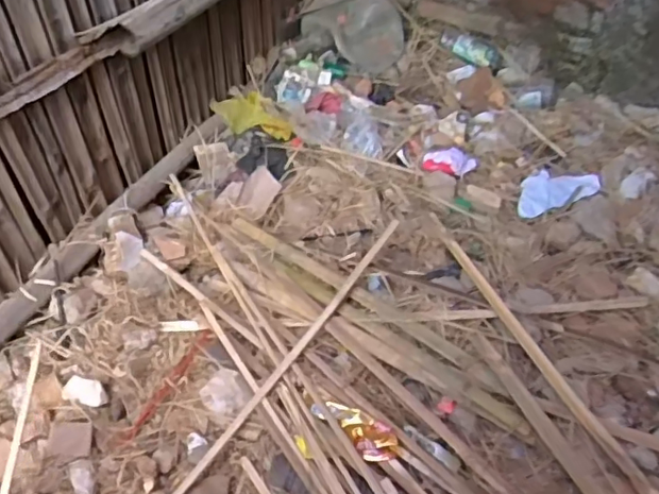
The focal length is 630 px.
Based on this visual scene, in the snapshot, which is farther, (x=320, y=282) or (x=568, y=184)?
(x=568, y=184)

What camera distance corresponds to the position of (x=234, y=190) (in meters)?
1.238

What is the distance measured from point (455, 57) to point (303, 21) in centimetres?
39.0

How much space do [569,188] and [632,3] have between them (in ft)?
1.694

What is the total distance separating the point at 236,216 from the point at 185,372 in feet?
1.096

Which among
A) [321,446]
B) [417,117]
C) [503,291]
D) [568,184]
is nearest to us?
[321,446]

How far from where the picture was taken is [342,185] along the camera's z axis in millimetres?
1249

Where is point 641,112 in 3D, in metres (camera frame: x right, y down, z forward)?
(0.734, -0.318, 1.511)

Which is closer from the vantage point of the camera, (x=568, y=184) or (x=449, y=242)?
(x=449, y=242)

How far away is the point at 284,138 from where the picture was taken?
133.6cm

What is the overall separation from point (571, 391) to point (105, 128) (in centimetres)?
88.5

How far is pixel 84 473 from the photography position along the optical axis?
84.2 cm

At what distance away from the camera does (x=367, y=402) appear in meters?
0.935

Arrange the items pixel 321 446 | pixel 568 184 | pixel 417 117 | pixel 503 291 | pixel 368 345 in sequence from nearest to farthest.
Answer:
pixel 321 446 < pixel 368 345 < pixel 503 291 < pixel 568 184 < pixel 417 117

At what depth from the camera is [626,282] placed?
3.626 ft

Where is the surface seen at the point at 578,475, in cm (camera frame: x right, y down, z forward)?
(34.1, 31.3, 86.5)

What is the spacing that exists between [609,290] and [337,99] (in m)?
0.716

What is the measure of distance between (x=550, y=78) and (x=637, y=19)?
0.729ft

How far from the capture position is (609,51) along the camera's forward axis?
4.905 feet

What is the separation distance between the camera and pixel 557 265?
1.145 m

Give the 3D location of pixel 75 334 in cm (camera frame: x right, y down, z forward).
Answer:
(-39.8, 13.7, 96.3)

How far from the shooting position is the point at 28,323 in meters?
0.964

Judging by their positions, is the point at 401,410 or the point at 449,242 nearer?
the point at 401,410
